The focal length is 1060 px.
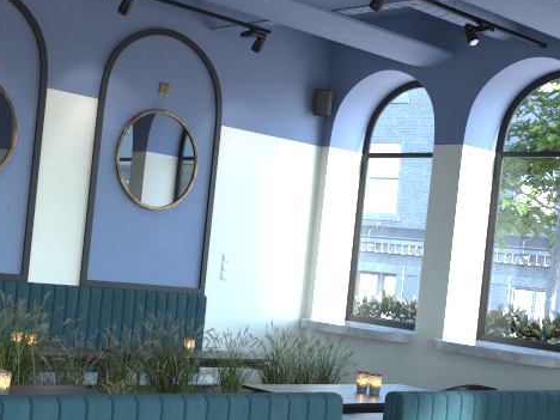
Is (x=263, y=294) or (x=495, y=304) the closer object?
(x=495, y=304)

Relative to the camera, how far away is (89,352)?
7.23m

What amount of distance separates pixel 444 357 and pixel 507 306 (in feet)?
2.41

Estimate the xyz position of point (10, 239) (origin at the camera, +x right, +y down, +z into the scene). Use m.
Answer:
(-2.09, 0.23, 8.19)

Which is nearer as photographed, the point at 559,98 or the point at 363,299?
the point at 559,98

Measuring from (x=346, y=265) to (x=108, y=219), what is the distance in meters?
2.80

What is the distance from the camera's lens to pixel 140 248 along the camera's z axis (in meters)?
9.03

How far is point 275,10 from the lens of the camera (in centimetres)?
811

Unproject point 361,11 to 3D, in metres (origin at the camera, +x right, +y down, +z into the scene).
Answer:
(0.63, -1.53, 8.29)

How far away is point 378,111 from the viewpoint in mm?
10606

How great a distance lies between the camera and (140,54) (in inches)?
353

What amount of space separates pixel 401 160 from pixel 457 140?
116 cm

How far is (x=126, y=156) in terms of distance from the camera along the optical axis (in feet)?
29.1

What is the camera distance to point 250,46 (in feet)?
32.1

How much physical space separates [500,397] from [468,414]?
0.93 ft

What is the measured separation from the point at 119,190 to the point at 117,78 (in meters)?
0.93

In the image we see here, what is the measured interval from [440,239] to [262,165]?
1.84 meters

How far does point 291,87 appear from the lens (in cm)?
1015

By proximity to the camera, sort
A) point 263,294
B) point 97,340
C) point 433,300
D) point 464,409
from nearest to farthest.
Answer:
point 464,409, point 97,340, point 433,300, point 263,294

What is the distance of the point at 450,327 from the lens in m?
9.17

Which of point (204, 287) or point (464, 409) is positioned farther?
point (204, 287)

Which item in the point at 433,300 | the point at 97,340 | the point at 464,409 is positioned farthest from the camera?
the point at 433,300

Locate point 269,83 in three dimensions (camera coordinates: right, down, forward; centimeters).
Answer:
(-9, -118, 997)
